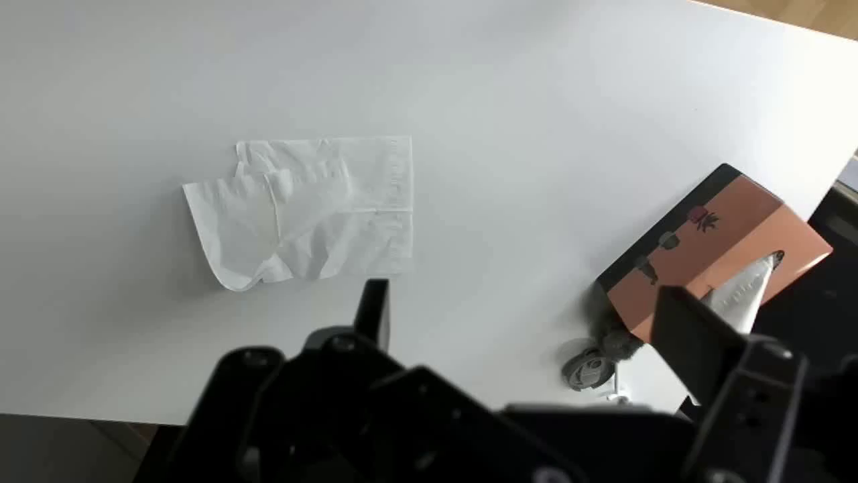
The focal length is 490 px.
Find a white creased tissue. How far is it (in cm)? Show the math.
Pixel: (308, 215)
Edge pixels: (193, 220), (413, 203)
Span in the image = √((413 - 193)² + (220 - 203)²) = 221 px
True span ≈ 28.6 cm
Depth = focal length · true span / span in the image = 490 · 28.6 / 221 = 63.4 cm
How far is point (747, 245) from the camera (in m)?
0.594
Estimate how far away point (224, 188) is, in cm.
63.1
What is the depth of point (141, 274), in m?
0.692
